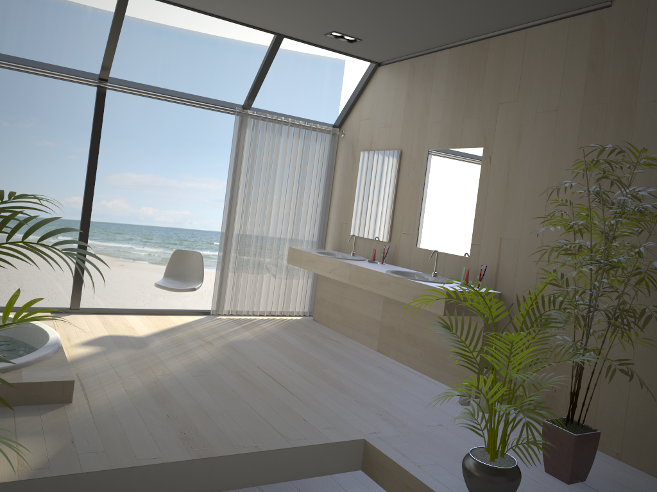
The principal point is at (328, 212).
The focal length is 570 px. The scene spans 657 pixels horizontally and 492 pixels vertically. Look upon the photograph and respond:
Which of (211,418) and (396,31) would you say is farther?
(396,31)

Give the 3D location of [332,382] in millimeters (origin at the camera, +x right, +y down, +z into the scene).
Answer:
(25, 1212, 4024)

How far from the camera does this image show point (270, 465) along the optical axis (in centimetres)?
281

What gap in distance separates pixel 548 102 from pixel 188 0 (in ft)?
9.55

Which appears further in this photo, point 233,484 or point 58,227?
point 58,227

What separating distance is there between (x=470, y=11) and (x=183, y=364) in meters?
3.24

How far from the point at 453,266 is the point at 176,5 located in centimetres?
313

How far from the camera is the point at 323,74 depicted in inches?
642

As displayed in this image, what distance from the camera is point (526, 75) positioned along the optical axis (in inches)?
163

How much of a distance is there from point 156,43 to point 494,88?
12.7 metres

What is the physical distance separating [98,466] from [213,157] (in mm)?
13670

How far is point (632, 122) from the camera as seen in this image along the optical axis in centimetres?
340

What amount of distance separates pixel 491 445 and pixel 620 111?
219 centimetres

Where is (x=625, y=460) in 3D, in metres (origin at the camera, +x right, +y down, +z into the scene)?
(1.69, 1.41, 3.23)

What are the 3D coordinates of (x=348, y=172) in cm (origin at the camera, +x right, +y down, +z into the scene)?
(21, -42, 608)

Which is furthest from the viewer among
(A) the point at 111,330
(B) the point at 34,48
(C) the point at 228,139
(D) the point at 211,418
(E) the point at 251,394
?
(C) the point at 228,139

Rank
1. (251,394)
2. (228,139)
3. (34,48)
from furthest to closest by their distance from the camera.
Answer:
(228,139), (34,48), (251,394)

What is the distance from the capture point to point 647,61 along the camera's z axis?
3.36 m

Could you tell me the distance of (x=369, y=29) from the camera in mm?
4760

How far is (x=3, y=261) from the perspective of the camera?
1486 millimetres

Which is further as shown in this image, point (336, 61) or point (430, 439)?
point (336, 61)

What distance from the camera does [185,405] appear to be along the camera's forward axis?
3.26m

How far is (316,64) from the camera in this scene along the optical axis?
1627cm
